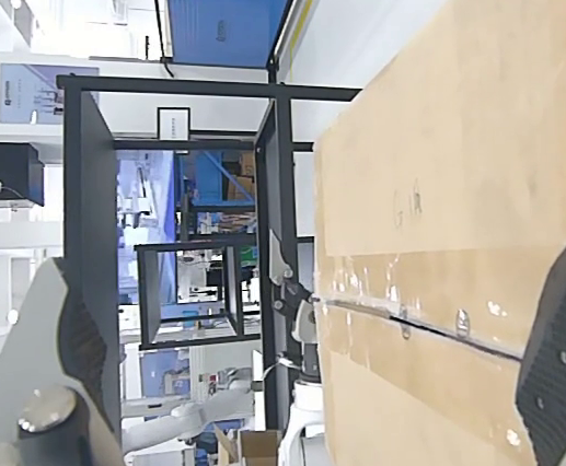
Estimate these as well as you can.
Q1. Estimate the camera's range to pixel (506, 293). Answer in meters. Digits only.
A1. 0.14

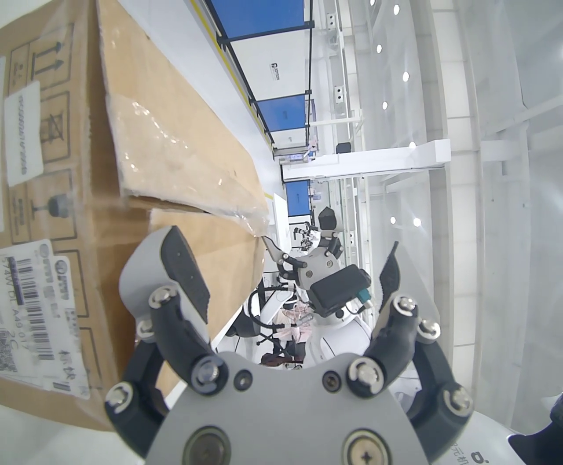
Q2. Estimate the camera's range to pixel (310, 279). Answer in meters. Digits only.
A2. 0.32

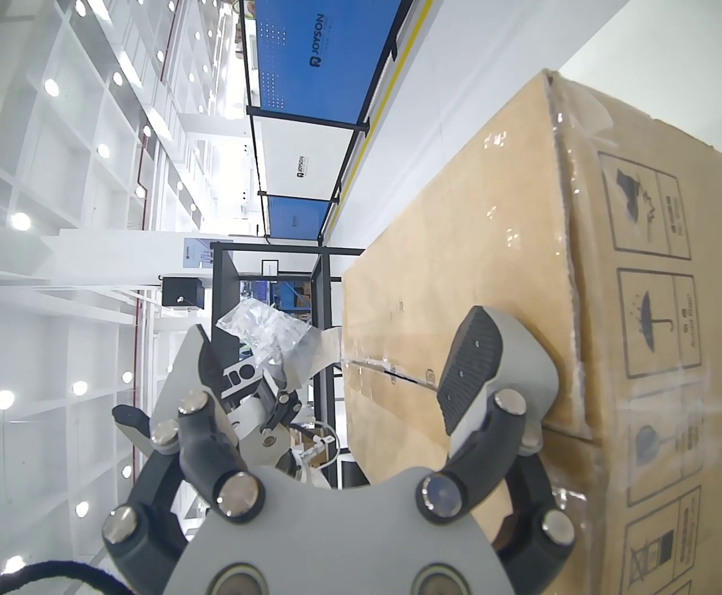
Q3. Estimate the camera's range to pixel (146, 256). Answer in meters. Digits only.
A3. 3.24

